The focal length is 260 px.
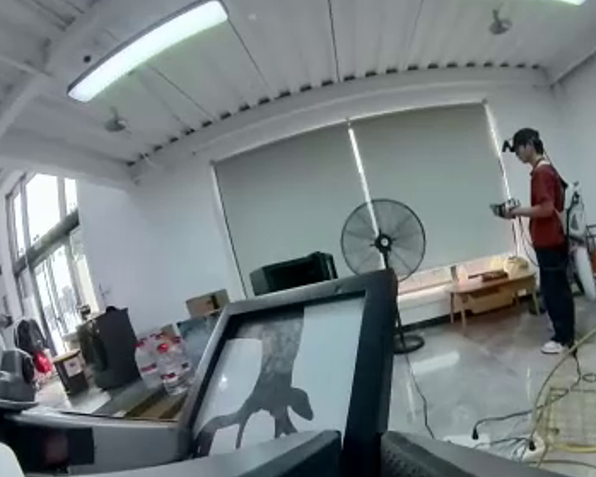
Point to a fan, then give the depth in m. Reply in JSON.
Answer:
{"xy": [381, 245], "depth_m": 2.253}

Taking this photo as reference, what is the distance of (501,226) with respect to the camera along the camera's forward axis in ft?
8.19

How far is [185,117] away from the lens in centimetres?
285.5

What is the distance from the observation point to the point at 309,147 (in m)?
3.12

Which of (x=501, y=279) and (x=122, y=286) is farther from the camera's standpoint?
(x=122, y=286)

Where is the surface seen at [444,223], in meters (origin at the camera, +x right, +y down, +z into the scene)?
(1.640, -0.241, 2.676)

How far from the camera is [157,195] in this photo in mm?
3404

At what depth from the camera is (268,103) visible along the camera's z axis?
2972 mm

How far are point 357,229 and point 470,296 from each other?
1204 millimetres

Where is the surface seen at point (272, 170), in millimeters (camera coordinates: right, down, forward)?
(-313, -817, 3219)

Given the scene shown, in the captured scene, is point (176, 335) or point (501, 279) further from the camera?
point (176, 335)

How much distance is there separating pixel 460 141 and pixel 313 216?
195.1 cm

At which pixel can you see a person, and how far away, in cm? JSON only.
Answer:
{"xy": [545, 238], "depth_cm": 123.9}

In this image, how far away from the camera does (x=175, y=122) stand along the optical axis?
2881mm

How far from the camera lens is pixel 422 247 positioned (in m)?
2.09

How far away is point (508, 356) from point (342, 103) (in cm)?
304.2

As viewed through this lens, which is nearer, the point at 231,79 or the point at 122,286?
the point at 231,79

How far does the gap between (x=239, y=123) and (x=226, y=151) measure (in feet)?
1.25

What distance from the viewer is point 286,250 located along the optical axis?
3.12m
